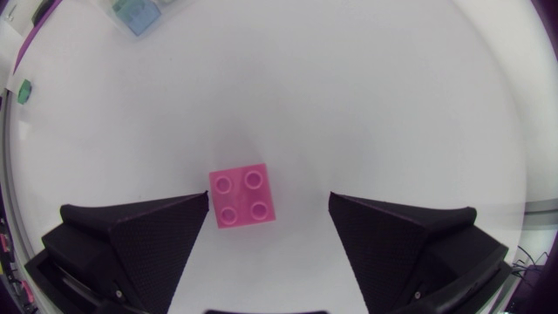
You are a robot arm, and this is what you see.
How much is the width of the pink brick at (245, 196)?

Just about 1.2 in.

